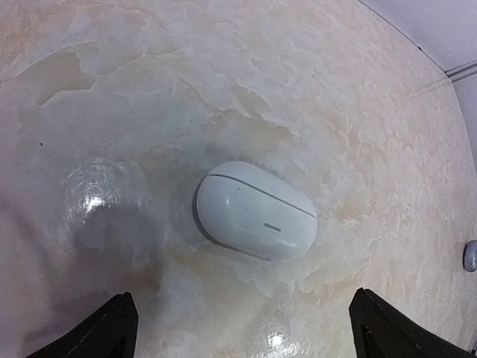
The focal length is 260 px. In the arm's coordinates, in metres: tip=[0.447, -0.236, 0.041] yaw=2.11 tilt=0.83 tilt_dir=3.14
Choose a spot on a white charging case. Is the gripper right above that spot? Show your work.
White charging case: at (249, 212)
Spot straight below the gripper: (210, 295)
Error right in the picture ≈ 0.010 m
Error up in the picture ≈ 0.040 m
Picture right, in the arm's axes = (cos(yaw), sin(yaw)) = (cos(2.11), sin(2.11)) = (-0.513, 0.858)
Picture up, in the arm's axes = (-sin(yaw), cos(yaw)) = (-0.858, -0.513)
Move = error right * picture right + error up * picture up = 0.010 * (-0.513, 0.858) + 0.040 * (-0.858, -0.513) = (-0.039, -0.012) m
Target = tip + move = (0.447, -0.236) + (-0.039, -0.012) = (0.408, -0.248) m
Length of the move = sqrt((-0.039)^2 + (-0.012)^2) = 0.041 m
Lined up (within 0.02 m)? 0.041 >= 0.02, so no
